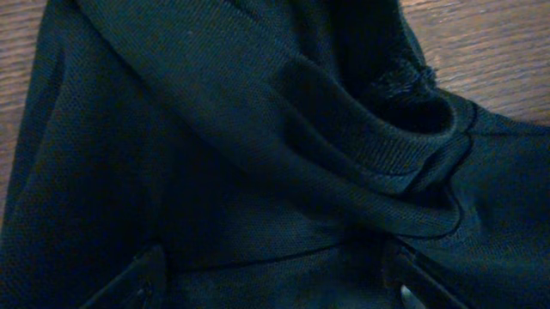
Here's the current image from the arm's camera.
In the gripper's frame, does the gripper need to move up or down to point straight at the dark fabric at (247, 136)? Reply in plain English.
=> To aim directly at the dark fabric at (247, 136), the end effector must shift, in its own frame, up.
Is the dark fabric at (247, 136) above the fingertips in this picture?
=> Yes.
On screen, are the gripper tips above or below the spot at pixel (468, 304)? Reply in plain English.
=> In the photo, the gripper tips are above the spot at pixel (468, 304).
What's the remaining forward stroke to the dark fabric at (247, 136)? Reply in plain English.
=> The dark fabric at (247, 136) lies ahead of the gripper tips, along the gripper axis, by 13 mm.
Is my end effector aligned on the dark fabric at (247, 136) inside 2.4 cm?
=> no
